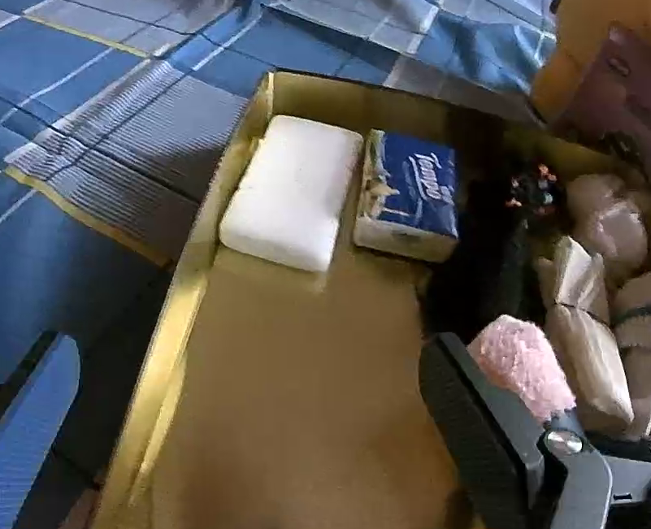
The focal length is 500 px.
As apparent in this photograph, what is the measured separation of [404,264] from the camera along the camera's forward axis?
0.891ft

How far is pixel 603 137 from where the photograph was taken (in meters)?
0.311

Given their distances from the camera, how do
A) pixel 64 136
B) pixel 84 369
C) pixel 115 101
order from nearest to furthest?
1. pixel 84 369
2. pixel 64 136
3. pixel 115 101

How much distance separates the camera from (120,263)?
9.37 inches

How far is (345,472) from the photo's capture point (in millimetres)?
199

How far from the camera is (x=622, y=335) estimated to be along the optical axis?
0.768 feet

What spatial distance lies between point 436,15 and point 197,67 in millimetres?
289

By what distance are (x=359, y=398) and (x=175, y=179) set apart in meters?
0.164

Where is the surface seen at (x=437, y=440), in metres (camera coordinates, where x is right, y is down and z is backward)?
(0.053, 0.081, -0.216)

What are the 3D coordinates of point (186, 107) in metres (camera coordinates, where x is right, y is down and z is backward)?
(-0.096, -0.109, -0.325)

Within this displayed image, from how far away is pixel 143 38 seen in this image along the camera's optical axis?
0.368 meters

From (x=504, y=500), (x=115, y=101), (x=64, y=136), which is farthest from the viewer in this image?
(x=115, y=101)

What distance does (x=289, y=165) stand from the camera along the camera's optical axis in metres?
0.273

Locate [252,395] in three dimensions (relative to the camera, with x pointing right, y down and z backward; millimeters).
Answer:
(-30, 58, -212)

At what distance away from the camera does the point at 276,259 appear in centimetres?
25.3

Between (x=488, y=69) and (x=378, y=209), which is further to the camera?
(x=488, y=69)

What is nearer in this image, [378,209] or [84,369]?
[84,369]

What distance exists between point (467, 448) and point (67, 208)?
0.242 m

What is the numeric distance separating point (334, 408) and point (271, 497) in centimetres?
4.9

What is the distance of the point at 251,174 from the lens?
0.874 ft

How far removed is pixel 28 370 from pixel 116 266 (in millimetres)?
159

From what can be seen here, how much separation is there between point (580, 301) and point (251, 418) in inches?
6.90

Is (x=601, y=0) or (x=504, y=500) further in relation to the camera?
(x=601, y=0)
